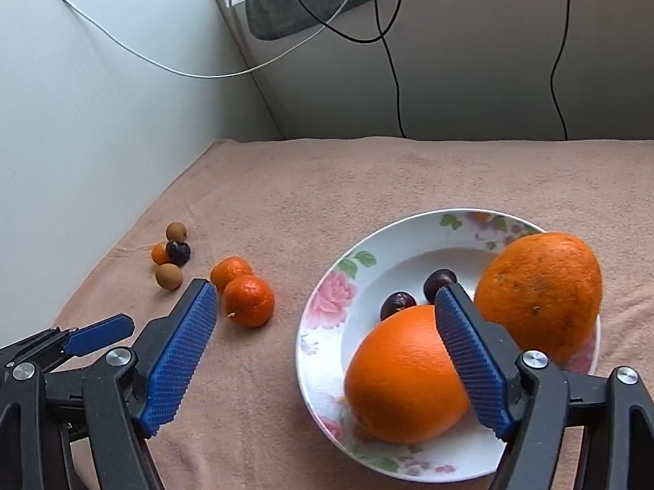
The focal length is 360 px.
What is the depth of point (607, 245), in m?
0.19
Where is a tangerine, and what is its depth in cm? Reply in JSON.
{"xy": [402, 384], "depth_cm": 12.8}
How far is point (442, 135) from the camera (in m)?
0.50
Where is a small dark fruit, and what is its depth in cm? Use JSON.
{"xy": [434, 278], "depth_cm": 21.4}
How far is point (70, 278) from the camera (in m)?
0.36
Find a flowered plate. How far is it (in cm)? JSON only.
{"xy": [399, 255], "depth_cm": 24.2}
